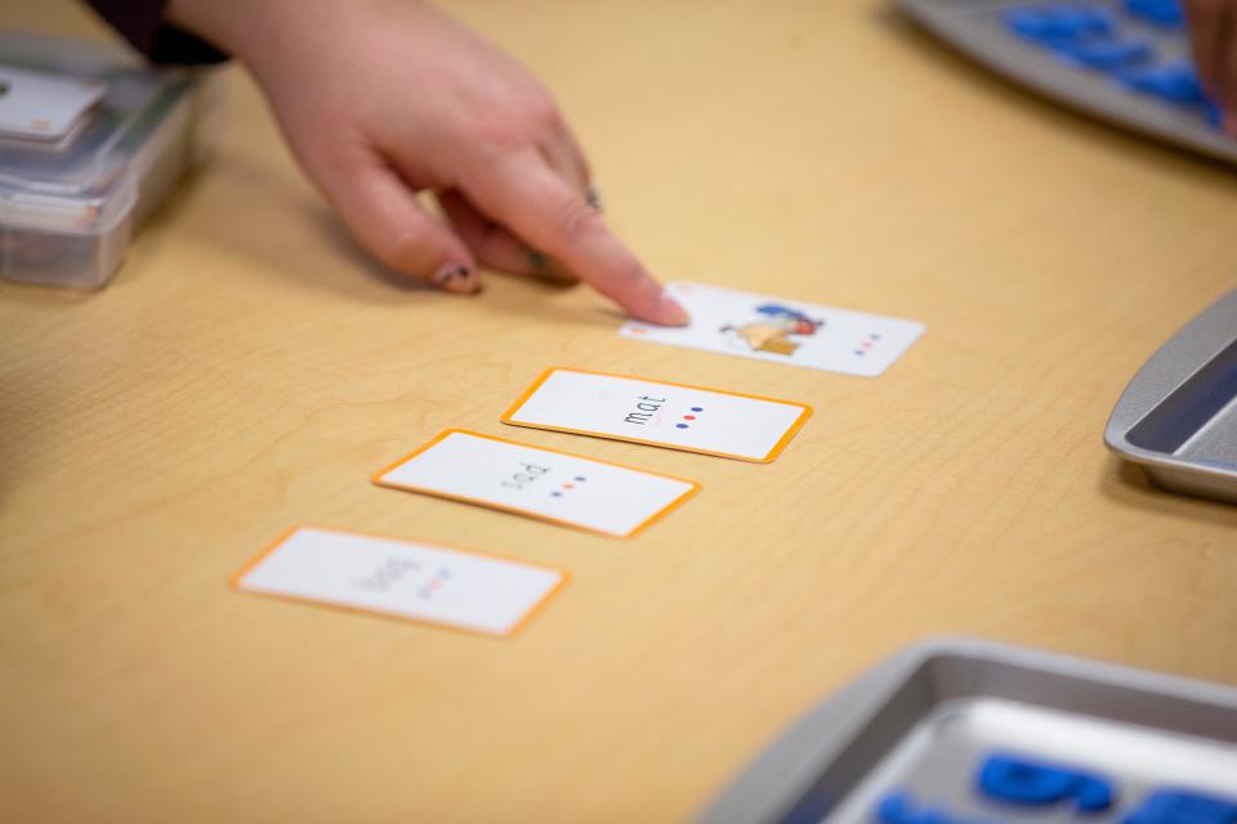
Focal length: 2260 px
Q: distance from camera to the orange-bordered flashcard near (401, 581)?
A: around 60.9 centimetres
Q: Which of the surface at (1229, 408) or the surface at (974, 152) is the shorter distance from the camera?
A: the surface at (1229, 408)
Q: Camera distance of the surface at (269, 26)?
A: around 81.2 centimetres
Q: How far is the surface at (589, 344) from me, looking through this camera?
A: around 74.4 centimetres
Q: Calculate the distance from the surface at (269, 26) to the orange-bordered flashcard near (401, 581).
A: around 28.2 centimetres
